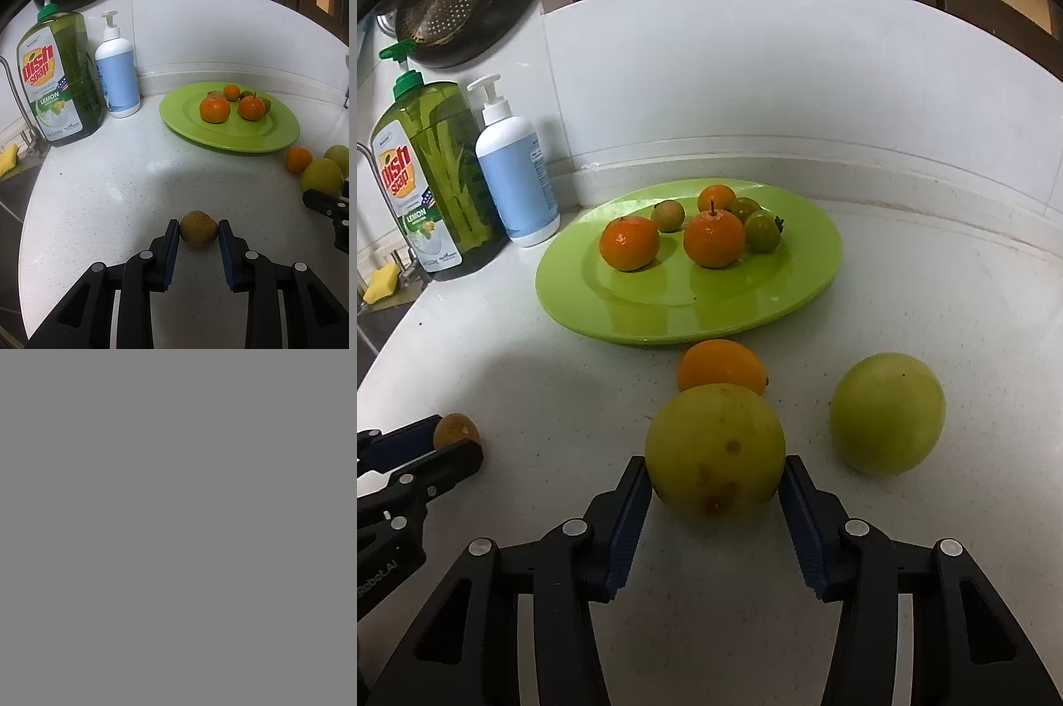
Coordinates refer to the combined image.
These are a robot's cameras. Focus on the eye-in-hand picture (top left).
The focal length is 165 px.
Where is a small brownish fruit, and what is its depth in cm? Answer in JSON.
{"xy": [198, 228], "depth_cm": 10.8}
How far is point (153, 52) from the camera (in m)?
0.235
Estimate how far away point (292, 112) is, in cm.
28.5
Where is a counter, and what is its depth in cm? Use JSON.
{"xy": [120, 188], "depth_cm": 15.8}
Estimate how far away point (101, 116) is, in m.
0.233
